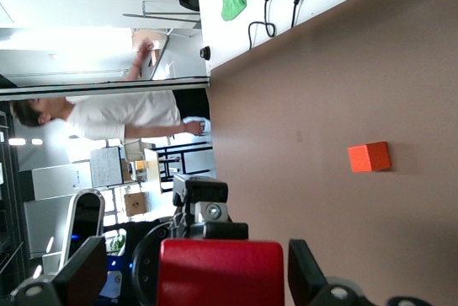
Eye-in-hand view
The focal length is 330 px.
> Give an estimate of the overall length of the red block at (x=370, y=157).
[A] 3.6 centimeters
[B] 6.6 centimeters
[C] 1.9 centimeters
B
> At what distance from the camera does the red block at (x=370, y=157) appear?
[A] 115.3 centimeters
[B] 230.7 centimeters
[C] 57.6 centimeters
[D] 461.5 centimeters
C
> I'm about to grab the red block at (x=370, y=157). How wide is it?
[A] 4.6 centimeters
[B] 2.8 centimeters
A
